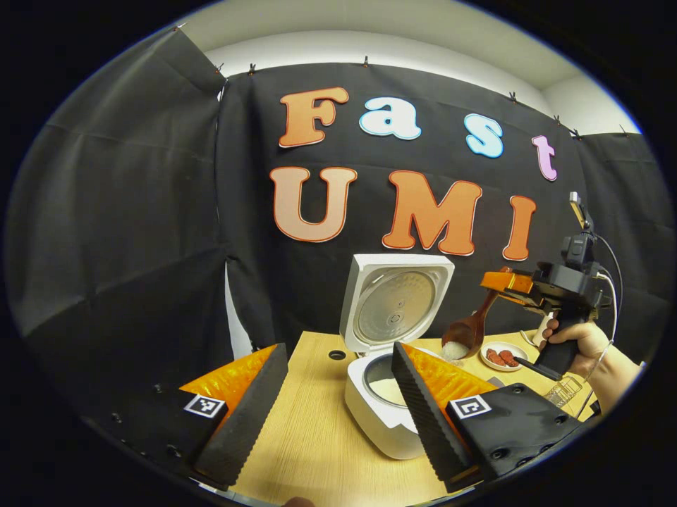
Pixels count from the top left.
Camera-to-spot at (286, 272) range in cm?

Estimated at 90.1 centimetres.

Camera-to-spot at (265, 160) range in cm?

Estimated at 80.0 centimetres.

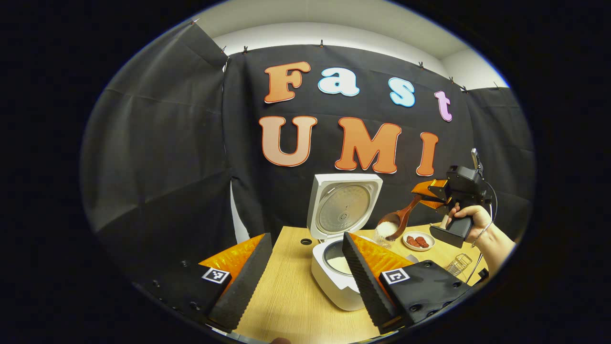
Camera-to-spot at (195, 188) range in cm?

Estimated at 56.1 centimetres.

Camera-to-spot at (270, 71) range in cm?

Estimated at 73.5 centimetres.

